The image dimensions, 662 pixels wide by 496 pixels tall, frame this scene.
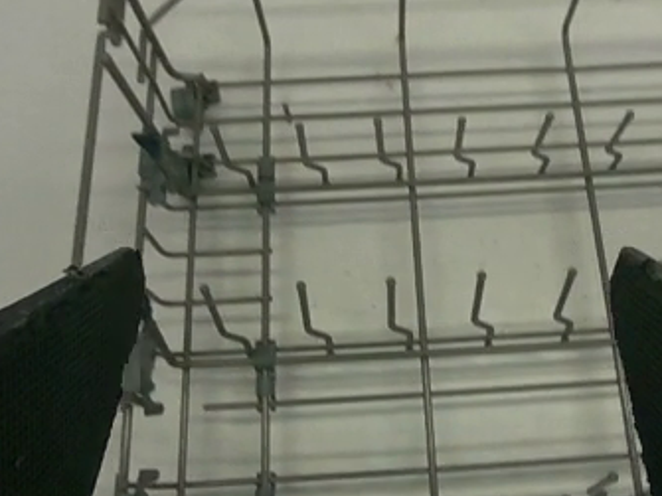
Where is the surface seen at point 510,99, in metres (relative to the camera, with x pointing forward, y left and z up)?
(0.497, -0.120, 0.098)

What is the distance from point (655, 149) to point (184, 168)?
0.300 metres

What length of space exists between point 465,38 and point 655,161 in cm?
15.2

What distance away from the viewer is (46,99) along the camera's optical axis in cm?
53.0

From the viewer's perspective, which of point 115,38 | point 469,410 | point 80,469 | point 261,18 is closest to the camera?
point 80,469

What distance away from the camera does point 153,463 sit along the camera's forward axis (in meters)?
0.443

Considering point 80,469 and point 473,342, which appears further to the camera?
point 473,342

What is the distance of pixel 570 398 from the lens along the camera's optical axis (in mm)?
433

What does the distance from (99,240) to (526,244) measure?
0.865 ft

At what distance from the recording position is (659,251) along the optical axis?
0.457 metres

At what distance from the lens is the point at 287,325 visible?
46.0cm

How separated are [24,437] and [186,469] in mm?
350

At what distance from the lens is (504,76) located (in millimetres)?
504

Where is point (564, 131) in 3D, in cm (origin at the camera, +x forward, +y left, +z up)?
(48.6, -15.2, 7.6)

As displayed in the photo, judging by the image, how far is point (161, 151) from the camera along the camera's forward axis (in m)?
0.421

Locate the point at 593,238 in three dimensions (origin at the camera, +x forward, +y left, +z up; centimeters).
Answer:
(46.2, -16.2, 0.6)

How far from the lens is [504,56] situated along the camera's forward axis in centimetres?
50.9

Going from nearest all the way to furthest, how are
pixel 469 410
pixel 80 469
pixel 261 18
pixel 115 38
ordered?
1. pixel 80 469
2. pixel 115 38
3. pixel 469 410
4. pixel 261 18

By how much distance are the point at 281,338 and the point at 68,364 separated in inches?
13.47

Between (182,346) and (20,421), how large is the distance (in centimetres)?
36.3

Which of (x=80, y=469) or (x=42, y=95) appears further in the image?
(x=42, y=95)

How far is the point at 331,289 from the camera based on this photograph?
0.465 metres
